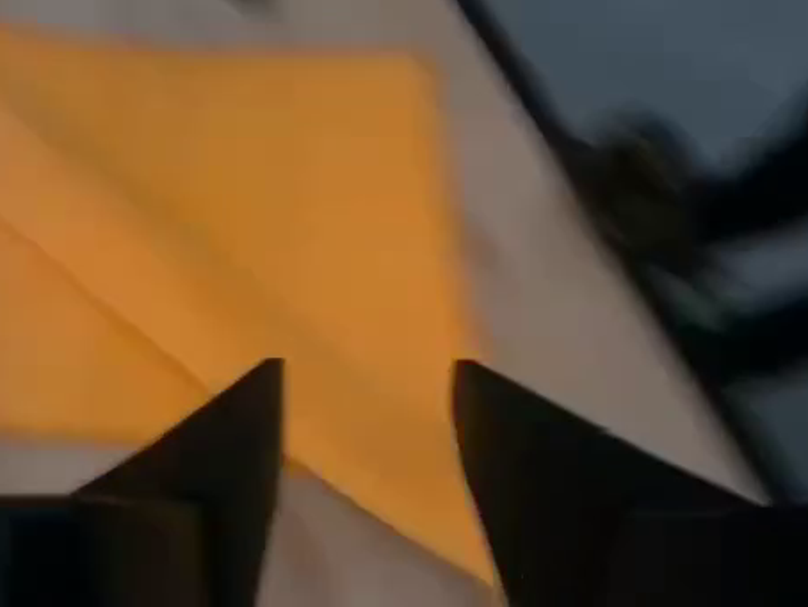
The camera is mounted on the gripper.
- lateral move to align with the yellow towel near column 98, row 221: left 11.9 cm
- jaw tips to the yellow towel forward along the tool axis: 17.0 cm
